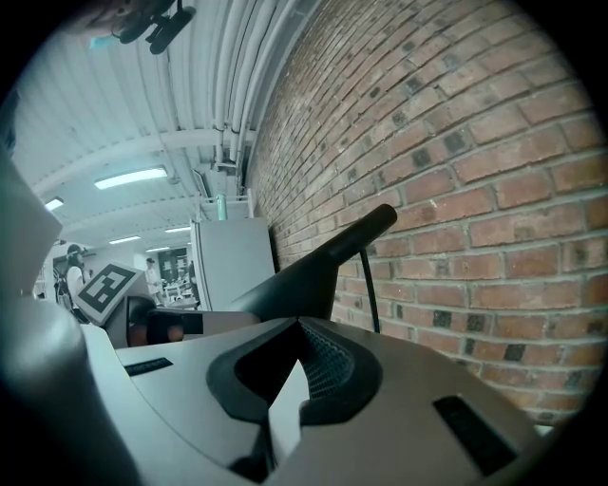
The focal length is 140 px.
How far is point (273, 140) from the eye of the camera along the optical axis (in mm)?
919

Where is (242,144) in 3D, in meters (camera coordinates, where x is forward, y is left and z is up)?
(1.361, 0.674, 1.148)

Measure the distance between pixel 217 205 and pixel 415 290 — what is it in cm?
174.2

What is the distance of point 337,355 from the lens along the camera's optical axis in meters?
0.064

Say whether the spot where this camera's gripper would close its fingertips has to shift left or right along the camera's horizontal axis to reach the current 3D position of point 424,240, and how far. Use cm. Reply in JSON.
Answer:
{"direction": "right", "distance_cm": 26.4}

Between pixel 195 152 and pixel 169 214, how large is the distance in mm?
2290

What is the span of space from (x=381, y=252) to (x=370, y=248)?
0.037 meters

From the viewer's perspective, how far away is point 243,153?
172.3 centimetres

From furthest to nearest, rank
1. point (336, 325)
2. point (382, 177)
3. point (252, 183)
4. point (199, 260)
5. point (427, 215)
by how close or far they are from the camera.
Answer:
point (252, 183)
point (199, 260)
point (382, 177)
point (427, 215)
point (336, 325)

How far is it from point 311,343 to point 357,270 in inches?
15.09

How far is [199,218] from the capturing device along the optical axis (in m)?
1.236

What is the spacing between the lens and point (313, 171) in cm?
55.7

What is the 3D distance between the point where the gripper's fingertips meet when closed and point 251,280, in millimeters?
907

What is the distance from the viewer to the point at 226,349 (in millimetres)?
59

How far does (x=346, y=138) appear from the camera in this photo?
37.9 cm

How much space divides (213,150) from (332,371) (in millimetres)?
2556

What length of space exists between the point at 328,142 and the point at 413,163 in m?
0.327

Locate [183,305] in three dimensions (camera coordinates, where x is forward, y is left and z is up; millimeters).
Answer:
(1646, 1717, -861)

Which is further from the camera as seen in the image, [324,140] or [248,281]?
[248,281]

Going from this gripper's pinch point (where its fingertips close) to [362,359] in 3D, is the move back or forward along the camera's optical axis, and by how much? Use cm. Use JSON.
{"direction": "back", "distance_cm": 5.3}

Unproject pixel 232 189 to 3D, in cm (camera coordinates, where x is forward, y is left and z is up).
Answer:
(233.4, 125.7, 101.8)

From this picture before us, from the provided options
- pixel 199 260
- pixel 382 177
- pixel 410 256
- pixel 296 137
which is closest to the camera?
pixel 410 256

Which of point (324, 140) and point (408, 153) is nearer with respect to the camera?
point (408, 153)

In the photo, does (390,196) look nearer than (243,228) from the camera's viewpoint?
Yes

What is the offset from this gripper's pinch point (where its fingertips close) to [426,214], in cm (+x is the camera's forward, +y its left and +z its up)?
(13.2, -26.2, 11.7)

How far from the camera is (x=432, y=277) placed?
0.238 m

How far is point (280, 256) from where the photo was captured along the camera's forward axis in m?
1.063
